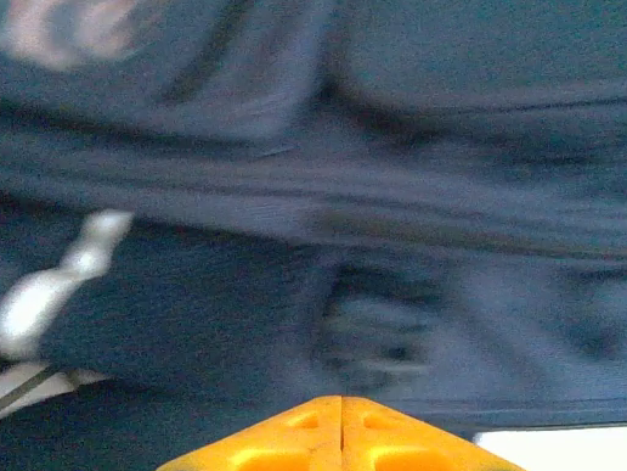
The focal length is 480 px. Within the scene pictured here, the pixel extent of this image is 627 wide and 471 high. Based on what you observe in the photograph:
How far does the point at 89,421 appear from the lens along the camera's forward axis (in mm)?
167

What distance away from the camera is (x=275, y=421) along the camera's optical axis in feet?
0.264

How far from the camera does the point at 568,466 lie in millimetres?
190

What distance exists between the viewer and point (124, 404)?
0.555 ft

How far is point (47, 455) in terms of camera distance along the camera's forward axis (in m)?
0.161

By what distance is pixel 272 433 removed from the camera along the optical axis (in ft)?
0.247

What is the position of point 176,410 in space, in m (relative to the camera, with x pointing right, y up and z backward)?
(-0.048, -0.061, -0.168)

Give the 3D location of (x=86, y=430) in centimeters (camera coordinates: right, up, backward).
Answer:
(-7.8, -6.7, -16.5)

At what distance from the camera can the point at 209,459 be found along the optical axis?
6.8 centimetres

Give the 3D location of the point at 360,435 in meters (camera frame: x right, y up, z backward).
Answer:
(0.007, -0.031, -0.074)

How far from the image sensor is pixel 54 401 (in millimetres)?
172

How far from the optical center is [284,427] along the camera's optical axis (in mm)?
78
